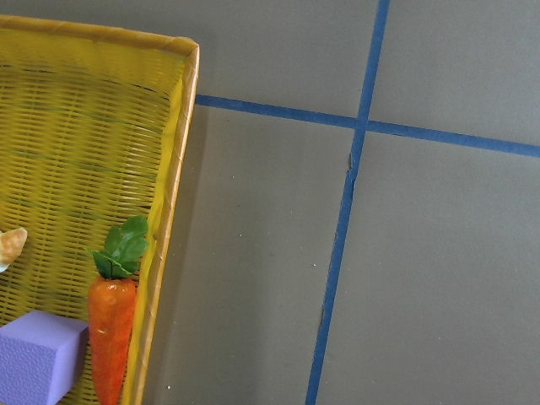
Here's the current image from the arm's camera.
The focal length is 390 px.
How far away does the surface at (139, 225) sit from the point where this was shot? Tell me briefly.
The range from the camera to the surface at (139, 225) is 36.9 cm.

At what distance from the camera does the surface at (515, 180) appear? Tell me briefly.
From the lens, the surface at (515, 180) is about 35.6 cm away.

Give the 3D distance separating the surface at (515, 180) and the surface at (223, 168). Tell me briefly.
The surface at (515, 180) and the surface at (223, 168) are 27.1 cm apart.

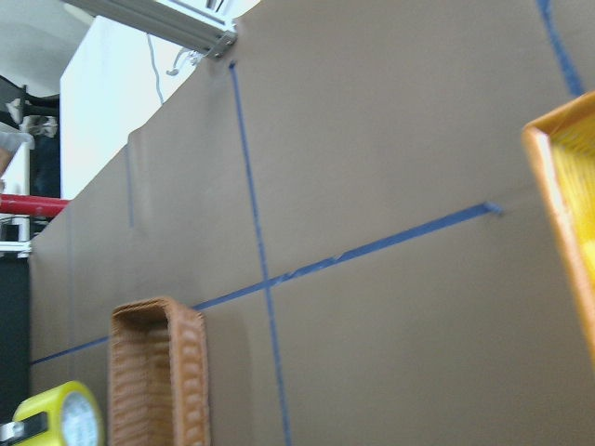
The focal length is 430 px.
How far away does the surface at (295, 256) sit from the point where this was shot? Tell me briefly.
The range from the camera to the surface at (295, 256) is 54.4 cm.

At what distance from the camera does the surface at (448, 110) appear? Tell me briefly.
From the lens, the surface at (448, 110) is about 40.6 cm away.

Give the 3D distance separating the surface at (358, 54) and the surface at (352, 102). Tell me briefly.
The surface at (358, 54) and the surface at (352, 102) are 5.5 cm apart.

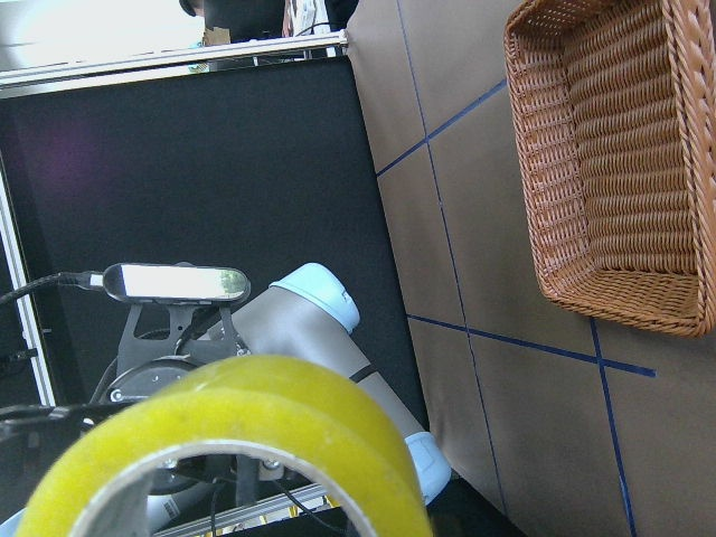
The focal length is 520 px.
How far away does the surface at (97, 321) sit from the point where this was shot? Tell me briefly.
The range from the camera to the surface at (97, 321) is 126.3 cm.

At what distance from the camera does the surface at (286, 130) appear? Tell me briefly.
From the lens, the surface at (286, 130) is about 138.5 cm away.

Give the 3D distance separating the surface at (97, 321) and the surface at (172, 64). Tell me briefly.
The surface at (97, 321) and the surface at (172, 64) are 66.9 cm apart.

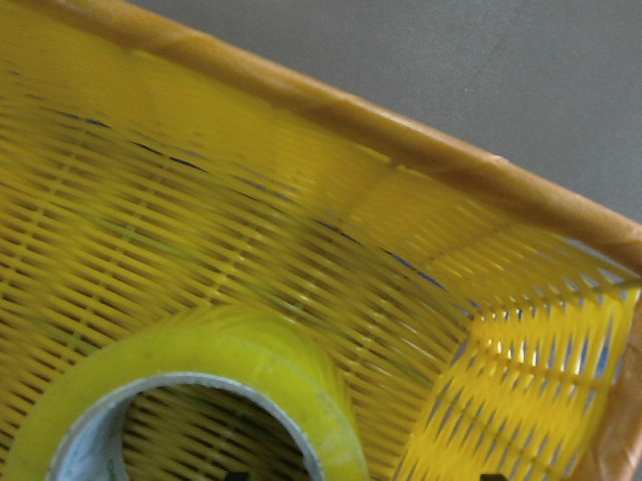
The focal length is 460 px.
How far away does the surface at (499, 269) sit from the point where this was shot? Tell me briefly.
The range from the camera to the surface at (499, 269) is 15.6 cm.

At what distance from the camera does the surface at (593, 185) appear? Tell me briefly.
From the lens, the surface at (593, 185) is about 19.2 cm away.

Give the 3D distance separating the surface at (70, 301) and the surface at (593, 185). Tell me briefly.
The surface at (70, 301) and the surface at (593, 185) are 21.7 cm apart.

